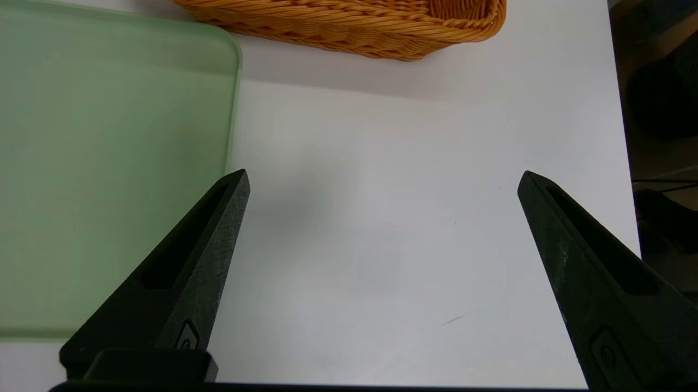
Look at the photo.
**Question:** Estimate the distance between the camera and the spot at pixel (299, 21). In centimeters, please. Digits only.
**Answer:** 28.8

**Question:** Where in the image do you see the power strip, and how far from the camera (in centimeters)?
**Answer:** no power strip in this image

**Question:** Work out how far the spot at pixel (494, 291) is from the camera's viewpoint. In centimeters, please. Digits only.
**Answer:** 31.6

